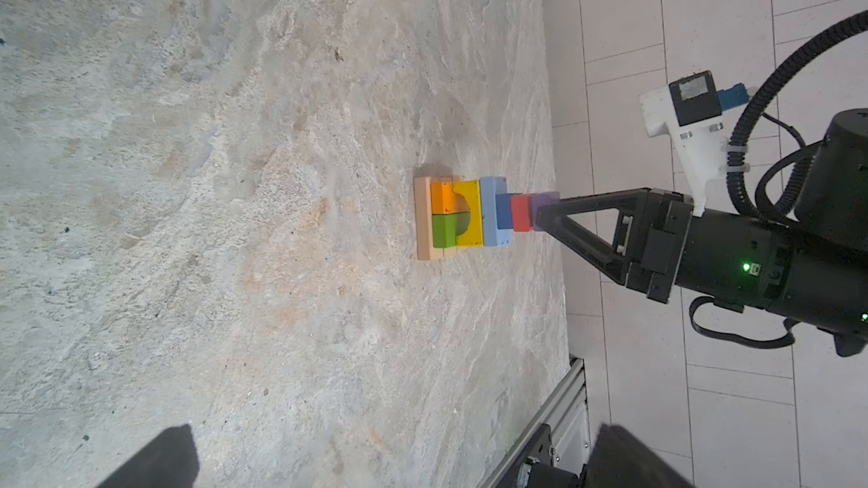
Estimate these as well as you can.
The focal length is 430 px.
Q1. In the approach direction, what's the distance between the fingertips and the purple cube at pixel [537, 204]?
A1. 268 millimeters.

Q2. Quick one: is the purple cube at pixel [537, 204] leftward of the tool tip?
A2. No.

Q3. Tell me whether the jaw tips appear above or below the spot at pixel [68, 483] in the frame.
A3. Above.

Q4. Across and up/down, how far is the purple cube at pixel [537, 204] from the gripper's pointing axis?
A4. Right 129 millimeters, down 80 millimeters.

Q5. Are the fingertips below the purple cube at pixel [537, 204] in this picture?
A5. Yes.

